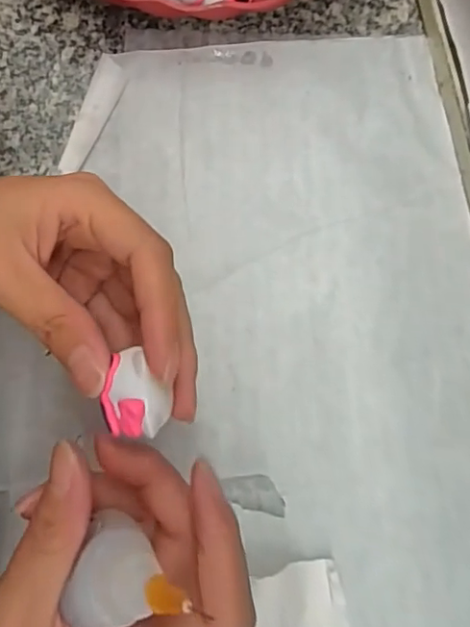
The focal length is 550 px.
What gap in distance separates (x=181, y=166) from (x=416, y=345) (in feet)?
0.460

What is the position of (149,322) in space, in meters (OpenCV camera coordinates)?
(-0.026, 0.001, 0.164)

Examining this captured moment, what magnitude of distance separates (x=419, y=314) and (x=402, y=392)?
0.121 feet

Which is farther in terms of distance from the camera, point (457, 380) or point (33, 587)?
point (457, 380)

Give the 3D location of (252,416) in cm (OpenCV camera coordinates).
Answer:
(0.5, 4.3, 27.4)

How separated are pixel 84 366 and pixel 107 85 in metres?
0.161

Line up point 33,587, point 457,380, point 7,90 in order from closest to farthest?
point 33,587
point 7,90
point 457,380

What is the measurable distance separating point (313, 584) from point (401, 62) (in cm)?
24.7

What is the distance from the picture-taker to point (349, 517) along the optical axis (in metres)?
0.281

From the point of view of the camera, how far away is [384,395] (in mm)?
288

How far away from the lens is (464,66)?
279mm

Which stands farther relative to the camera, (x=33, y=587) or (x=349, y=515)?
(x=349, y=515)

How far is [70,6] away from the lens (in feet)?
0.872

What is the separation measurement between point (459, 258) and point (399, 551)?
134 mm

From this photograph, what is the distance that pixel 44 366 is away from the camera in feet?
0.864

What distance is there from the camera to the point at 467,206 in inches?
11.66

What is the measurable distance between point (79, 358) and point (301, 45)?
20.3 centimetres

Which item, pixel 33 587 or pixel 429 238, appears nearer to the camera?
pixel 33 587

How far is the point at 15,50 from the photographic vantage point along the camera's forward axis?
10.28 inches

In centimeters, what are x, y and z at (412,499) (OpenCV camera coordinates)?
(7.4, 7.6, 28.8)

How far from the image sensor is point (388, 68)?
28.5cm

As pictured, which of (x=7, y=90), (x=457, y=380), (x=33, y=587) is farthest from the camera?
(x=457, y=380)

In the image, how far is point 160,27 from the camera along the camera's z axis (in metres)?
0.275
